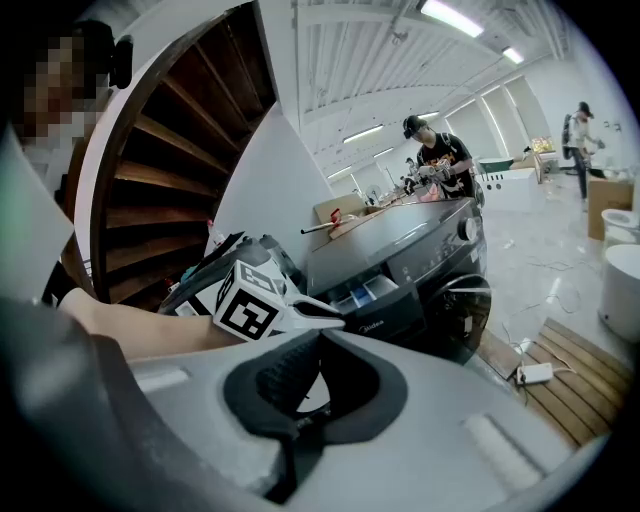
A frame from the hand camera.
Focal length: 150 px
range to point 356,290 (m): 0.35
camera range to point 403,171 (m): 5.23
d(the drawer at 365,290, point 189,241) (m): 1.83
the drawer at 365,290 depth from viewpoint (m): 0.35
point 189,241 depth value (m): 1.34
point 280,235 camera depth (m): 1.77
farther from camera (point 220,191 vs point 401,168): point 401,168
